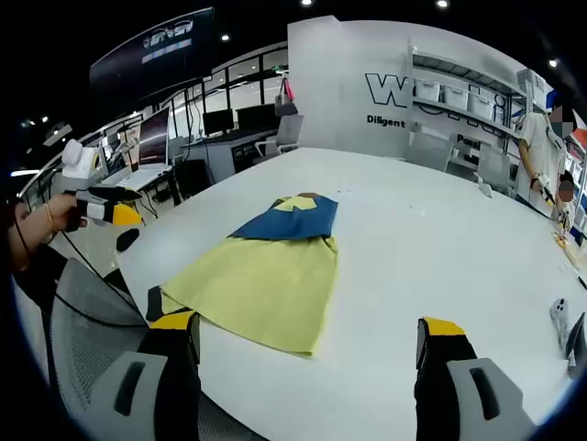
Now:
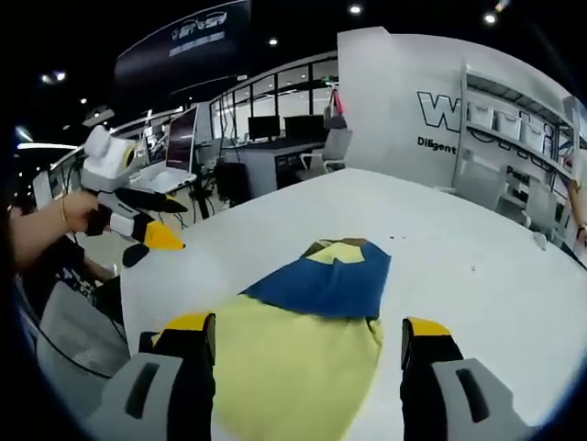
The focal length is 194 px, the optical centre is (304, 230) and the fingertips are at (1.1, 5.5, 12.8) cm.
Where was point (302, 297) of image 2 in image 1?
[274, 230]
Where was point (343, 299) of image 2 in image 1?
[303, 228]
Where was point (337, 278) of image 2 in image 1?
[298, 217]
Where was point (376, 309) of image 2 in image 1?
[329, 230]
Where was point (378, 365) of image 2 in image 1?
[337, 264]
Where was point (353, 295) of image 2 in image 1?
[311, 225]
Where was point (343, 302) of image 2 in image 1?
[304, 229]
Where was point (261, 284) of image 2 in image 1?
[243, 228]
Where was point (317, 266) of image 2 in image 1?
[282, 213]
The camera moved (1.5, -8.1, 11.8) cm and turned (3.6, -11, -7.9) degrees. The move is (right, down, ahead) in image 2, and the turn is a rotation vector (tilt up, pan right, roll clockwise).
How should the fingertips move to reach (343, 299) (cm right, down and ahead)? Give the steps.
In image 1: (303, 228)
Lens distortion: too large to triangulate
Estimated depth ≈ 28.1 cm
Right of the camera ≈ 6.0 cm
Down from the camera ≈ 10.7 cm
From the fingertips = (right, down, depth) - fingertips = (6.0, 10.7, 28.1) - (1.1, 5.5, 12.8) = (4.9, 5.2, 15.3) cm
Between the fingers? no
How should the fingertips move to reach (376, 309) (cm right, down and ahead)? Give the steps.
In image 1: (329, 230)
Lens distortion: too large to triangulate
Estimated depth ≈ 26.0 cm
Right of the camera ≈ 10.9 cm
Down from the camera ≈ 11.8 cm
From the fingertips = (right, down, depth) - fingertips = (10.9, 11.8, 26.0) - (1.1, 5.5, 12.8) = (9.8, 6.3, 13.2) cm
Between the fingers? no
